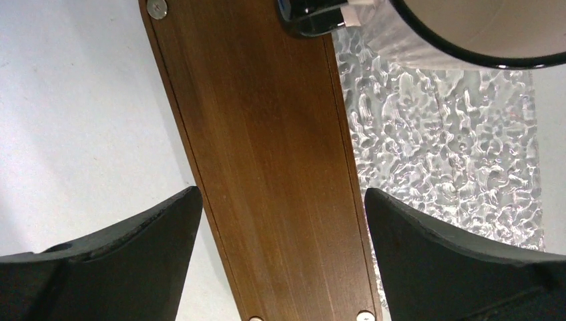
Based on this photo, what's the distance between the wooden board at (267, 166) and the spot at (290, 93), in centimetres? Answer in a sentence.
As the crow flies, the wooden board at (267, 166) to the spot at (290, 93) is 4.6 centimetres.

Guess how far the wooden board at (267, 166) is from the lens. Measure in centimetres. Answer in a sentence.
The depth of the wooden board at (267, 166) is 17.7 centimetres.

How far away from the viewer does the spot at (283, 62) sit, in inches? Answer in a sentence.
Looking through the camera, the spot at (283, 62) is about 6.2 inches away.

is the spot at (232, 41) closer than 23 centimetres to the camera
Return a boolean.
True

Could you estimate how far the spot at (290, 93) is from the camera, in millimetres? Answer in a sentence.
The distance from the camera to the spot at (290, 93) is 162 millimetres.

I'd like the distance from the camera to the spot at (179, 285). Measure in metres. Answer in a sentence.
The spot at (179, 285) lies at roughly 0.121 metres from the camera.

